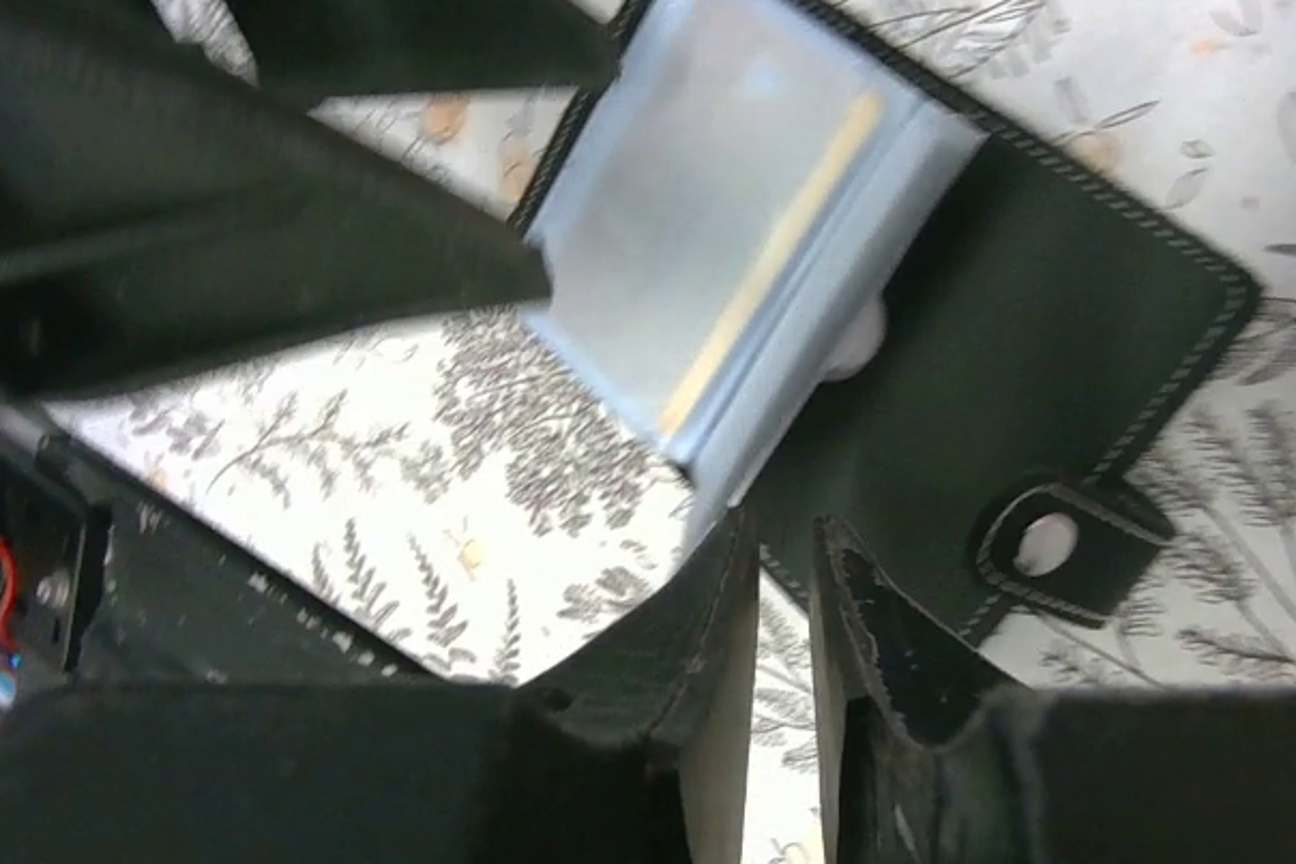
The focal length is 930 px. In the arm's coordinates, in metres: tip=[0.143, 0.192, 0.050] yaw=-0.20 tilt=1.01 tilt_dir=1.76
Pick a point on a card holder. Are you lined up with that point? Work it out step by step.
Card holder: pixel (1065, 311)
Spot straight below the gripper: (904, 514)
Offset right in the image ≈ 0.033 m
Offset up in the image ≈ 0.038 m
Image right, in the arm's axes = (cos(yaw), sin(yaw)) = (cos(-0.20), sin(-0.20)) = (0.980, -0.199)
Image up, in the arm's axes = (-sin(yaw), cos(yaw)) = (0.199, 0.980)
Move = offset right × image right + offset up × image up = 0.033 × (0.980, -0.199) + 0.038 × (0.199, 0.980) = (0.040, 0.031) m
Target = tip + move = (0.143, 0.192) + (0.040, 0.031) = (0.183, 0.223) m
Distance to move = √(0.040² + 0.031²) = 0.051 m
Lined up (within 0.02 m)? 0.051 ≥ 0.02, so no
